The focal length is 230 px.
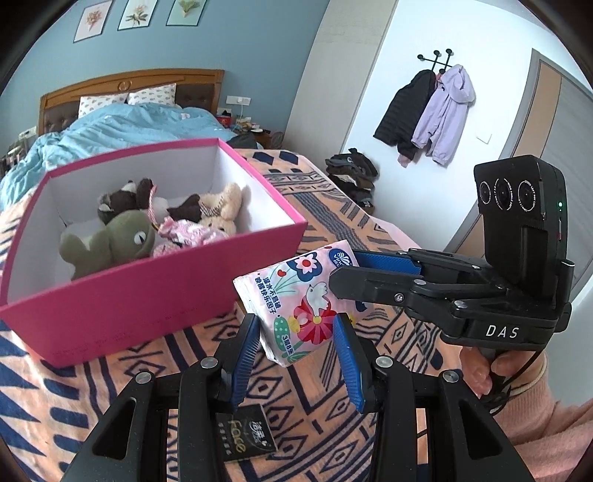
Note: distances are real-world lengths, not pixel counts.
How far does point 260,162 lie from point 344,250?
17.81 inches

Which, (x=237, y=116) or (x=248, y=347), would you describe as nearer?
(x=248, y=347)

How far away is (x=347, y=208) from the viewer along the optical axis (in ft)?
1.54

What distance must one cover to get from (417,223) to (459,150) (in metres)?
0.57

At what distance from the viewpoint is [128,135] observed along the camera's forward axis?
775 millimetres

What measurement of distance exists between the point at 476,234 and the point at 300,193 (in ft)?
4.02

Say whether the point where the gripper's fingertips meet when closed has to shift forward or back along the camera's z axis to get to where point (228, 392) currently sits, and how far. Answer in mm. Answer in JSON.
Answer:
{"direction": "back", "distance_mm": 65}

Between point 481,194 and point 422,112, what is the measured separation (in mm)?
1361

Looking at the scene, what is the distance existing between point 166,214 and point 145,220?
0.06m

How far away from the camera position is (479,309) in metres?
0.08

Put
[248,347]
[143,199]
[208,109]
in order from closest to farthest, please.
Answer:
[248,347] < [143,199] < [208,109]

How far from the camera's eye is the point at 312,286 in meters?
0.12

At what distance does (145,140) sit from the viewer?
77.8 centimetres

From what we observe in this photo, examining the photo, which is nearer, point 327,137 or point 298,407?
point 298,407

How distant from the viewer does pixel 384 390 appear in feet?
0.21

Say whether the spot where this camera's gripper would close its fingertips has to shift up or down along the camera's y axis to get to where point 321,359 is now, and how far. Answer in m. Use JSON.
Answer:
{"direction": "down", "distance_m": 0.067}

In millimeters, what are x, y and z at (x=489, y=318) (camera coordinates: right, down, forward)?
(89, 27, 77)

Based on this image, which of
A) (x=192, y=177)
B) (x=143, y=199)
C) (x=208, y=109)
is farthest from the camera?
(x=208, y=109)

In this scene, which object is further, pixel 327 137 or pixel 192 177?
pixel 327 137

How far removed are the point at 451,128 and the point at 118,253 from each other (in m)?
1.50

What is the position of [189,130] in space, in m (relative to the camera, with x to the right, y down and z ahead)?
(-0.618, -0.743, 1.029)

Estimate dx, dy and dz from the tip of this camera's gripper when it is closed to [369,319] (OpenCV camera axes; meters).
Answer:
(0.090, 0.039, 0.144)

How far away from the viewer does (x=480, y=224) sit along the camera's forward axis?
3.371 feet

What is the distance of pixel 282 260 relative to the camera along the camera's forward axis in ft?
0.71

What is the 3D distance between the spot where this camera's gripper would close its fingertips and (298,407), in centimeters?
10.7

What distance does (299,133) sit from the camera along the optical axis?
79.05 inches

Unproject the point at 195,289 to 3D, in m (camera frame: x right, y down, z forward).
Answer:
(-0.083, 0.022, 0.168)
